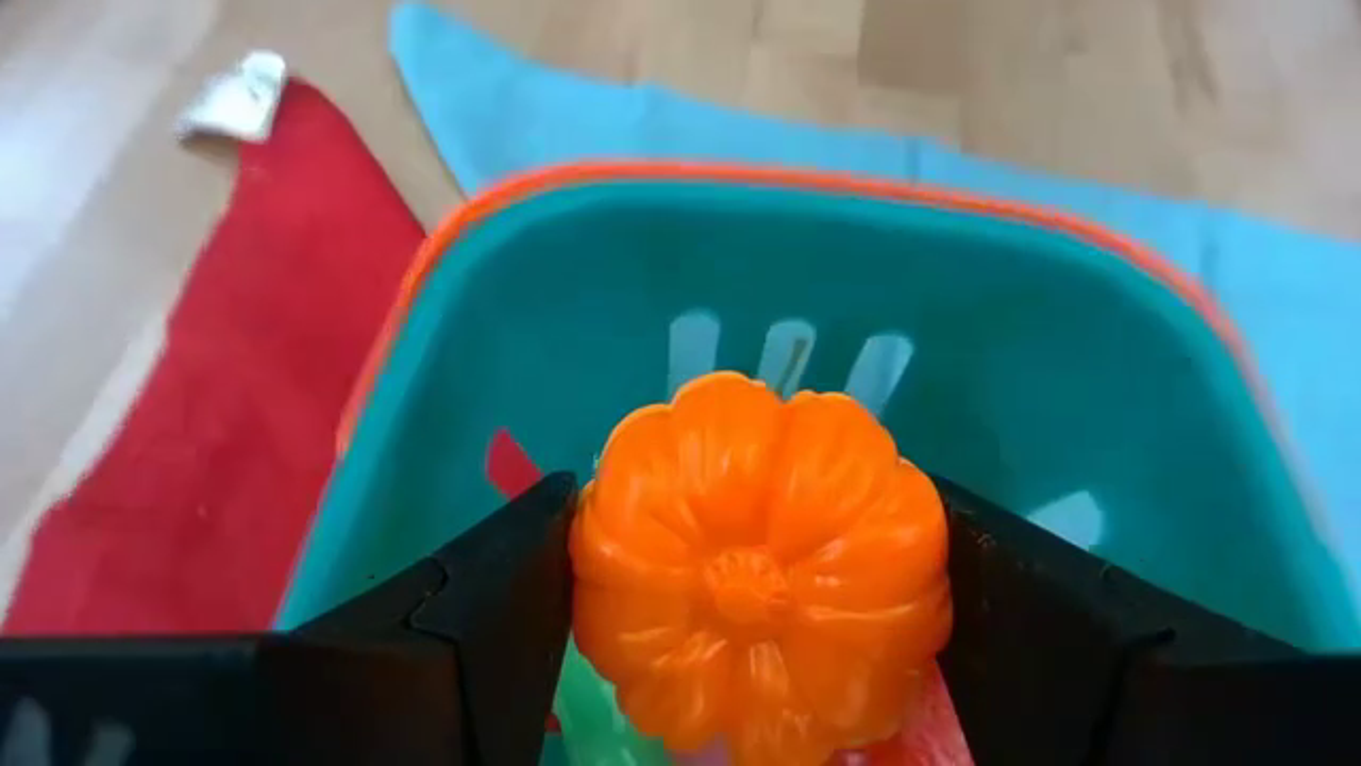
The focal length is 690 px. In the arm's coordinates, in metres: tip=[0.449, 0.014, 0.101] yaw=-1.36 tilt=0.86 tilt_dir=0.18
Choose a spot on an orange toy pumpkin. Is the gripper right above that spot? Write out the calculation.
Orange toy pumpkin: pixel (758, 564)
Going straight down, the gripper lands at: (750, 511)
Error right in the image ≈ -0.002 m
Error up in the image ≈ -0.014 m
Image right, in the arm's axes = (cos(yaw), sin(yaw)) = (cos(-1.36), sin(-1.36)) = (0.209, -0.978)
Image up, in the arm's axes = (-sin(yaw), cos(yaw)) = (0.978, 0.209)
Move = error right * image right + error up * image up = -0.002 * (0.209, -0.978) + (-0.014) * (0.978, 0.209) = (-0.014, -0.001) m
New position = tip + move = (0.449, 0.014) + (-0.014, -0.001) = (0.435, 0.013) m
Distance to move = sqrt((-0.014)^2 + (-0.001)^2) = 0.014 m
Lined up (within 0.02 m)? 0.014 < 0.02, so yes
